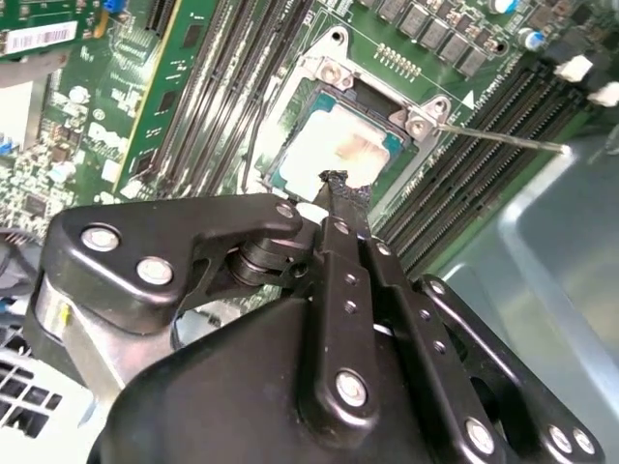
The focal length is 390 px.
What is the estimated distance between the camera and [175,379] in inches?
2.21

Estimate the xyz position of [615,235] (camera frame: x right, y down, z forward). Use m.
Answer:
(0.117, 0.002, 0.145)

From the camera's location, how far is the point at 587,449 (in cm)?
8.1

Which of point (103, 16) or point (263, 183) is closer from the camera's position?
point (103, 16)

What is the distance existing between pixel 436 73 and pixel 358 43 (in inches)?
1.45

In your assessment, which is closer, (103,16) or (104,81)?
(103,16)

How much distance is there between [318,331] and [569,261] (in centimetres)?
13.6

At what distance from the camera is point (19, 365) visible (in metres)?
0.237

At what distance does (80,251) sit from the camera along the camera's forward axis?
0.064 metres

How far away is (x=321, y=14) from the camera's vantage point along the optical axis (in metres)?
0.157

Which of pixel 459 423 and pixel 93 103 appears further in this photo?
pixel 93 103

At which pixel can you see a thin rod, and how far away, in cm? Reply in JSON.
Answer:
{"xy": [502, 138], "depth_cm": 13.3}

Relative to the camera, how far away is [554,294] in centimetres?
15.5

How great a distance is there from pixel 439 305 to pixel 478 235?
0.115 meters

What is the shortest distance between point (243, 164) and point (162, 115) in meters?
0.044

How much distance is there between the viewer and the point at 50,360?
0.260 ft

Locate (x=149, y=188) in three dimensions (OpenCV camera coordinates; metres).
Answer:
(-0.081, -0.021, 0.195)

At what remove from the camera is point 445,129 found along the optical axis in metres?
0.168
